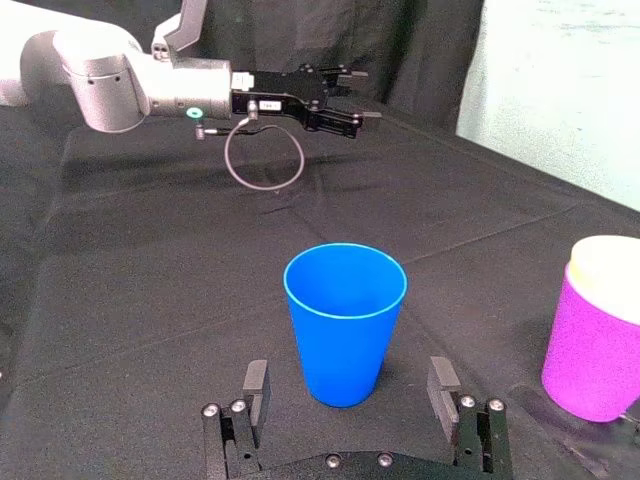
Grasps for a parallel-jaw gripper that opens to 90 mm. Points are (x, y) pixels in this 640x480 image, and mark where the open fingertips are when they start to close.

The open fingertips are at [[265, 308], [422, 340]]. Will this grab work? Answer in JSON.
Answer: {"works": true}

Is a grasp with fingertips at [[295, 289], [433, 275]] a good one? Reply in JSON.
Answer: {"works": false, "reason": "finger_hits_object"}

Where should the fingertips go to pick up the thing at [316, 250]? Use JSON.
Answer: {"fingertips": [[267, 313], [420, 322]]}

